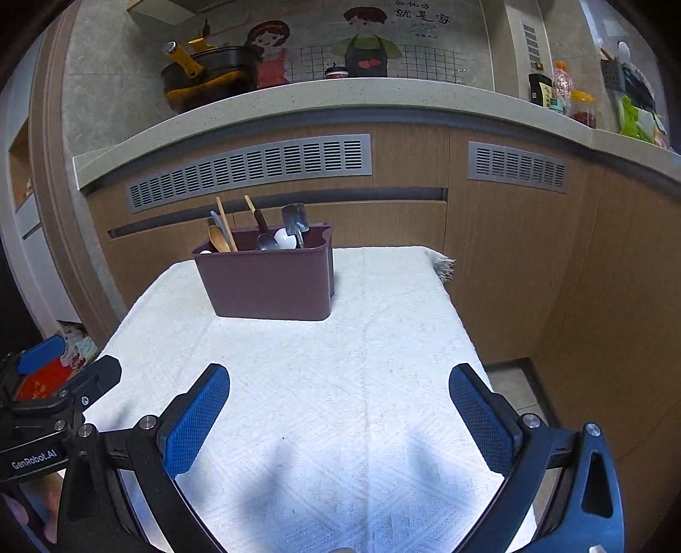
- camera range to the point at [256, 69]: 22.0in
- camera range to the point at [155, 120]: 27.5in
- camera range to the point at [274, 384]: 10.2in
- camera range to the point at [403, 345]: 11.7in
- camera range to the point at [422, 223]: 19.8in
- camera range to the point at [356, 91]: 13.9in
